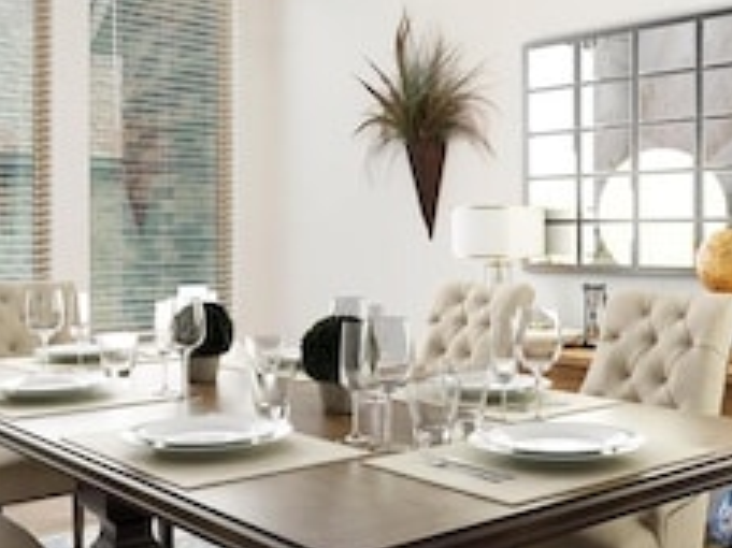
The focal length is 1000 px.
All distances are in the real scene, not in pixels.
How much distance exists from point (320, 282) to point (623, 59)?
86.9 inches

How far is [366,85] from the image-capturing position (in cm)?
502

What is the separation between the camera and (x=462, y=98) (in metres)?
4.58

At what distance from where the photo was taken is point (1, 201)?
481 cm

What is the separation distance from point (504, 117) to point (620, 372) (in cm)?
202

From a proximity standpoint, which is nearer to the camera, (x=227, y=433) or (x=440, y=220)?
(x=227, y=433)

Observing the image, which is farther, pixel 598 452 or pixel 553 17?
pixel 553 17

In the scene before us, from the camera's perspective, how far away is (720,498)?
3.34 metres

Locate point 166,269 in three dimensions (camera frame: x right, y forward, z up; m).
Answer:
(-1.05, 5.41, 0.03)

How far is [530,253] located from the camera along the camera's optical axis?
406 cm

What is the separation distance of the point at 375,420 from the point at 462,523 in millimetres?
638

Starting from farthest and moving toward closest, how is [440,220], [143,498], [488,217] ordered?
[440,220] > [488,217] > [143,498]

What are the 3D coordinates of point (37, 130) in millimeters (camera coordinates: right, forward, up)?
(-1569, 4898, 696)

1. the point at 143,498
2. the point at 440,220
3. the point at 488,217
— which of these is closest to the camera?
the point at 143,498

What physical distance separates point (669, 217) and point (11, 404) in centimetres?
245

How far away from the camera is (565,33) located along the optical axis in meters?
4.10

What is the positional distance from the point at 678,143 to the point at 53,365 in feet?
7.65

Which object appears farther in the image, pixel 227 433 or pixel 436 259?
pixel 436 259

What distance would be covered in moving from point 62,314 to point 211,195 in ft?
8.20

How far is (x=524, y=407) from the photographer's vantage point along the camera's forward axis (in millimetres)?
2179

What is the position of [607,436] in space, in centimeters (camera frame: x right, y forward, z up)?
(43, 174, -29)

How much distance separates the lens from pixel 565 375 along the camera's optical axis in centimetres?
362

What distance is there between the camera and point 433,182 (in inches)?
185
